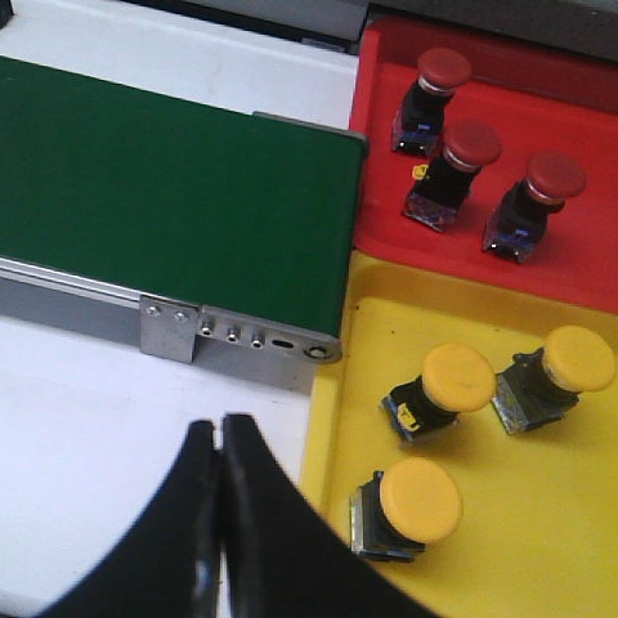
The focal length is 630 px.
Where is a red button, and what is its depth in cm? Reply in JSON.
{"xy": [442, 65], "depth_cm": 45.0}
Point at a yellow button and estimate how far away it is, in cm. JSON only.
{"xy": [421, 502], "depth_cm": 29.1}
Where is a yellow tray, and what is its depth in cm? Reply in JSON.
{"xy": [542, 541], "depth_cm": 36.0}
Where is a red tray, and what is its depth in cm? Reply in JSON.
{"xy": [547, 99], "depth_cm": 55.6}
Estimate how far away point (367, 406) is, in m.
0.393
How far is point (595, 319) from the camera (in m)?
0.414
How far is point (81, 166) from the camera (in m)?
0.382
